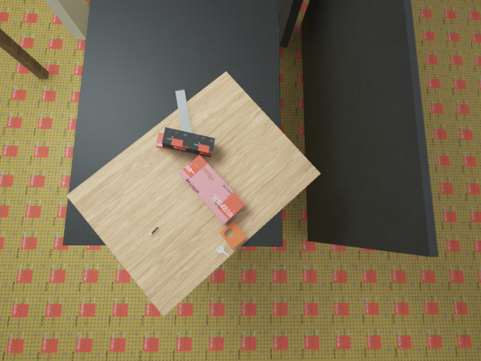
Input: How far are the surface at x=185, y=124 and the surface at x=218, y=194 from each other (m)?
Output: 0.249 m
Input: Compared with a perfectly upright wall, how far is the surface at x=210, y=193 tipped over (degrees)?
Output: 90 deg
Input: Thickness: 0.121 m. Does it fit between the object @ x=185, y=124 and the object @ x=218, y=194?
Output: Nope
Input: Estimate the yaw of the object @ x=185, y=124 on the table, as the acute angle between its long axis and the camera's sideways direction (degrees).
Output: 79 deg
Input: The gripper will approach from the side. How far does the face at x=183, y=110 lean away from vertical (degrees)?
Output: 90 deg
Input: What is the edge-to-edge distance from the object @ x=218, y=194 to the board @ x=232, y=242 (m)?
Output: 0.009 m
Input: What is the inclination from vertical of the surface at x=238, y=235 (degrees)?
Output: 90 deg
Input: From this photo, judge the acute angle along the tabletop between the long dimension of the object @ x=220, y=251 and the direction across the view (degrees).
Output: 38 deg
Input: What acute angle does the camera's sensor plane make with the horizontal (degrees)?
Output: 10 deg
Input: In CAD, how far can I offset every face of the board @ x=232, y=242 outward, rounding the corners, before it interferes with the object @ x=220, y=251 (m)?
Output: 0.016 m
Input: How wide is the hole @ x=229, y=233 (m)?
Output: 0.027 m
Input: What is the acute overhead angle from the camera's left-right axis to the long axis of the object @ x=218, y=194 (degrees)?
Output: 47 deg
